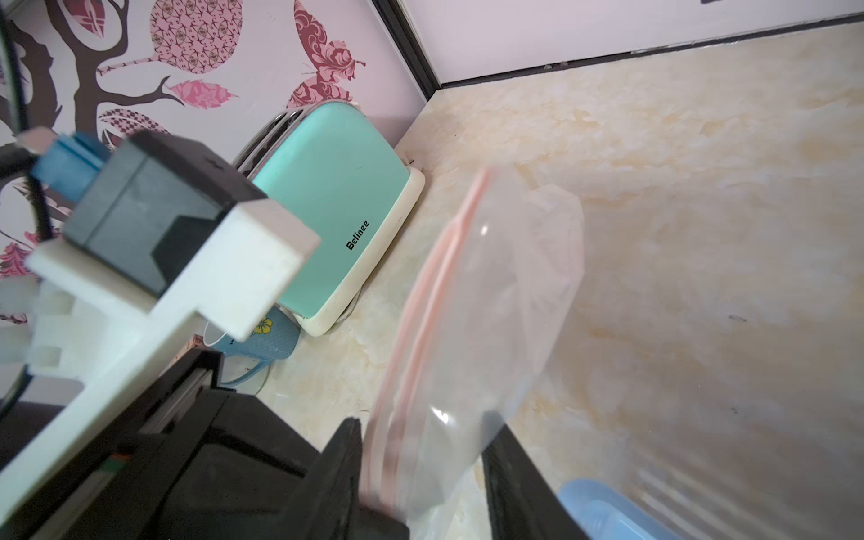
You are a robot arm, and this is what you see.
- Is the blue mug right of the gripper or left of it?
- left
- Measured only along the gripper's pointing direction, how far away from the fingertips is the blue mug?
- 26.5 cm
